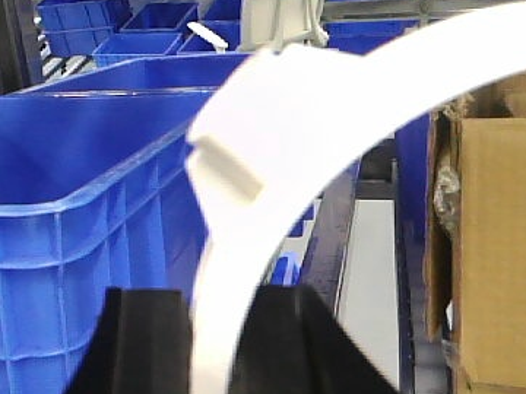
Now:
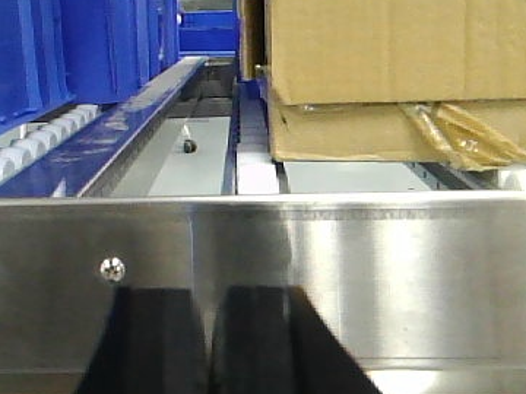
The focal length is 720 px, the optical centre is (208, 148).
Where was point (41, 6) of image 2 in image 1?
hidden
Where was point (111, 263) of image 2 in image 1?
out of view
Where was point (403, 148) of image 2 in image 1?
out of view
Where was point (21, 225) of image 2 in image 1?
out of view
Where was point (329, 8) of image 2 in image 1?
[523, 299]
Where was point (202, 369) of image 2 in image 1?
on the gripper
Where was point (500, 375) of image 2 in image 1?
out of view
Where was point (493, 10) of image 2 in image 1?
out of view
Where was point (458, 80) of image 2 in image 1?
out of view
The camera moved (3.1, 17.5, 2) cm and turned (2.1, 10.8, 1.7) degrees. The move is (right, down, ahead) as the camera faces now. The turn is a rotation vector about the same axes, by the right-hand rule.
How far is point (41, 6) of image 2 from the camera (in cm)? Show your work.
Same point in image 1: hidden, so can't triangulate
Estimated depth ≈ 63.6 cm
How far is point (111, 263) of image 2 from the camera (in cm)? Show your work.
Same point in image 1: out of view, so can't triangulate
Estimated depth ≈ 26.5 cm
